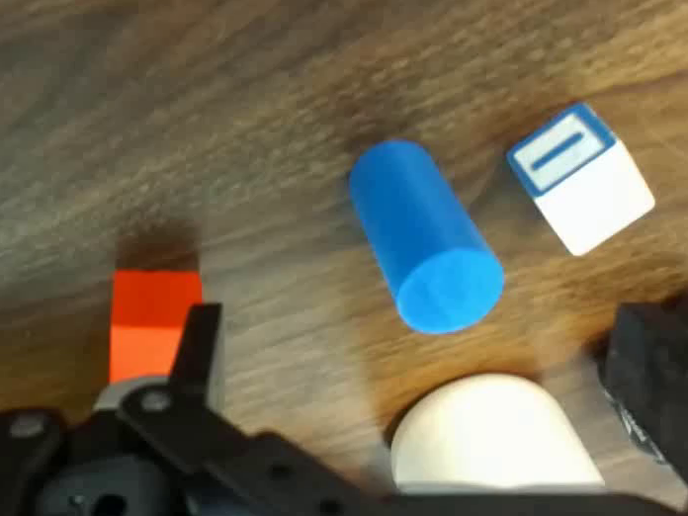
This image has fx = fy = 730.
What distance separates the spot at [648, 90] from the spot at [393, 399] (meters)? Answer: Around 0.157 meters.
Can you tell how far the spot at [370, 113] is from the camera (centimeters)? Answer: Around 22.8 centimeters.
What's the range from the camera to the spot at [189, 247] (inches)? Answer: Around 9.6 inches.
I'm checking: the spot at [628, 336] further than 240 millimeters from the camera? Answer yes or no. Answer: No.
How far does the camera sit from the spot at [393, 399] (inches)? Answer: Around 12.5 inches.
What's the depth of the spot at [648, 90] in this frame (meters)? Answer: Around 0.246 meters.
